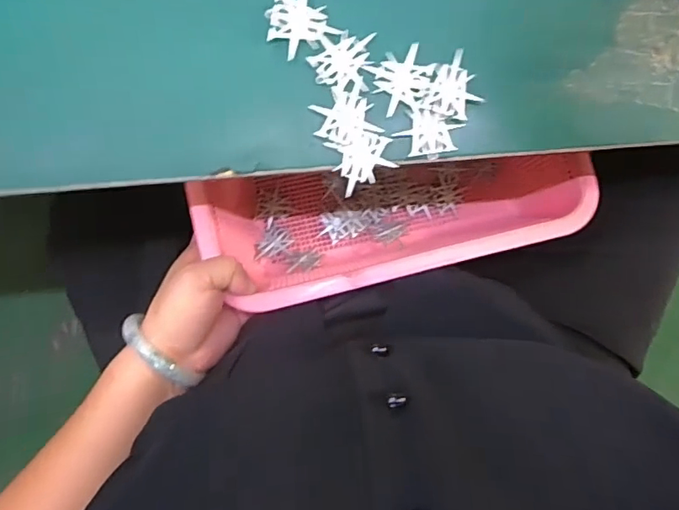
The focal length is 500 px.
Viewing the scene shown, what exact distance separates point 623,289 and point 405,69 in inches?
11.54

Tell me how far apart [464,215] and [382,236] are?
0.09 meters

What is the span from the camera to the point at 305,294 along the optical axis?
0.36 metres

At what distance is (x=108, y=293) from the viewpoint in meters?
0.53

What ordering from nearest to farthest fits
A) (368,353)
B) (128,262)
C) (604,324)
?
1. (368,353)
2. (604,324)
3. (128,262)

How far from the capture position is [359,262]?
1.391 ft

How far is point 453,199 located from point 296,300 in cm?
17.8

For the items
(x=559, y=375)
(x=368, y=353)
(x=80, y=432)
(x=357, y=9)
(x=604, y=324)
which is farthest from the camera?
(x=604, y=324)

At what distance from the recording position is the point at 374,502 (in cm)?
18.4

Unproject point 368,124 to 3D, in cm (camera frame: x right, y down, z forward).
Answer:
(1.7, -7.7, 29.1)

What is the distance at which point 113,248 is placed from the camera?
52.6cm

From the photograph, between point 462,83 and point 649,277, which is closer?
point 462,83

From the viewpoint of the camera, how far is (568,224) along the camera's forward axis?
37.9cm

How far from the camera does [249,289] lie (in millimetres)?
354

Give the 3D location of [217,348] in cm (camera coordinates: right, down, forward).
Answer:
(-8.5, 6.5, 36.1)

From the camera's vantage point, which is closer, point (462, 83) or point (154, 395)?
point (462, 83)

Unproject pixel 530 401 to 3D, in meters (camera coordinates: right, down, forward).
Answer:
(0.082, 0.062, 0.214)

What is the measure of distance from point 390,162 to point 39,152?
0.23 metres

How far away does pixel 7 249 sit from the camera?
99.9 cm

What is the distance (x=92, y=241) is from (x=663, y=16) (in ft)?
1.69

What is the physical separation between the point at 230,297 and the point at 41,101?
172mm

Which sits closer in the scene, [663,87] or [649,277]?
[663,87]

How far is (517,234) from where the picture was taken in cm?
38.0
